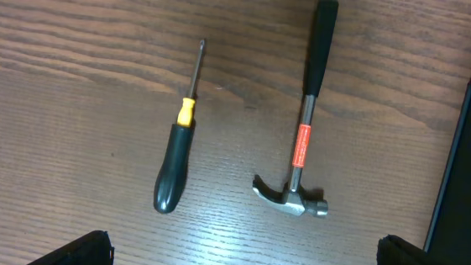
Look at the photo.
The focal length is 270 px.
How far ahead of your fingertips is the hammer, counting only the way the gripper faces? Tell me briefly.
I'd say 117 millimeters.
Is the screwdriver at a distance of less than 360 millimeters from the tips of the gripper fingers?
yep
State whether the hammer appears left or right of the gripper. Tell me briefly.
Right, that's it.
